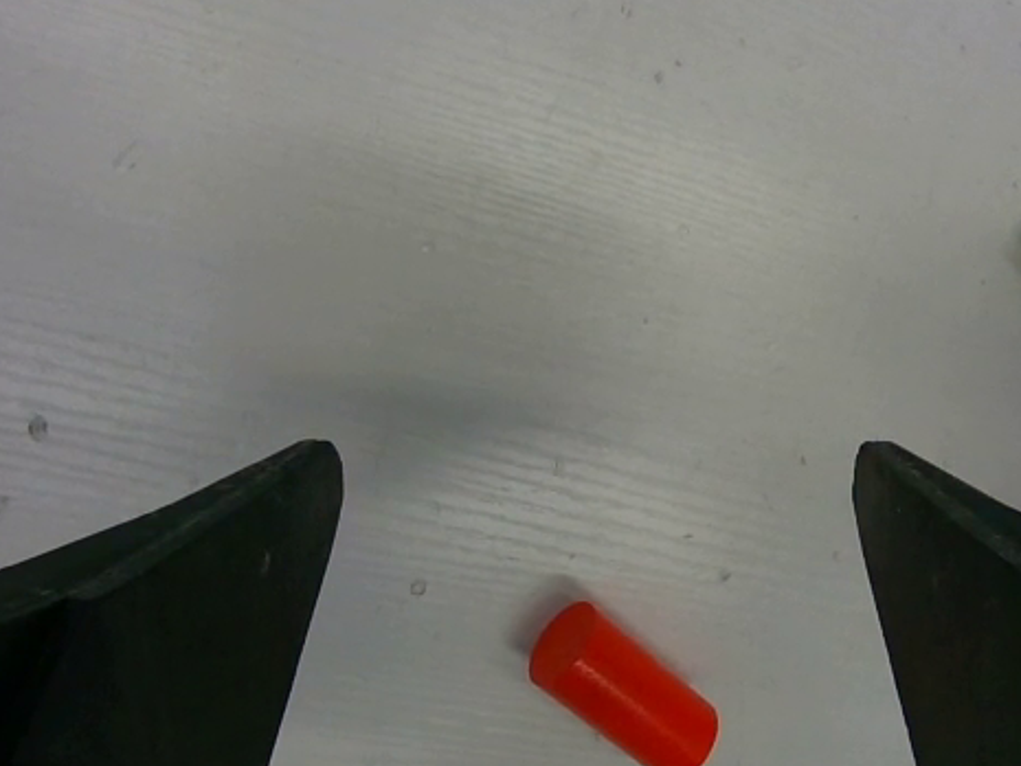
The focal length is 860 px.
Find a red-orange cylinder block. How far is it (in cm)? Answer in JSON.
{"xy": [585, 661], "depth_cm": 21.1}
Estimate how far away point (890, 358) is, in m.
0.25
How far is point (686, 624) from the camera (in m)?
0.24
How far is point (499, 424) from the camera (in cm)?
21.6
